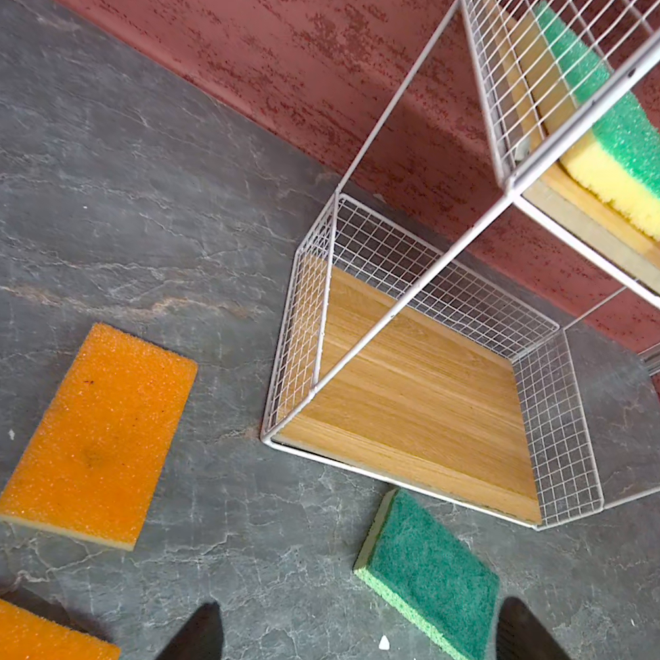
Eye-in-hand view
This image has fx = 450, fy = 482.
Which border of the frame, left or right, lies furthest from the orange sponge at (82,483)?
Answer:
right
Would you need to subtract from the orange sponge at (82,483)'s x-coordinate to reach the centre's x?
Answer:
no
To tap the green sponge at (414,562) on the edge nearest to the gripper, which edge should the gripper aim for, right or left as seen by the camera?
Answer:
left
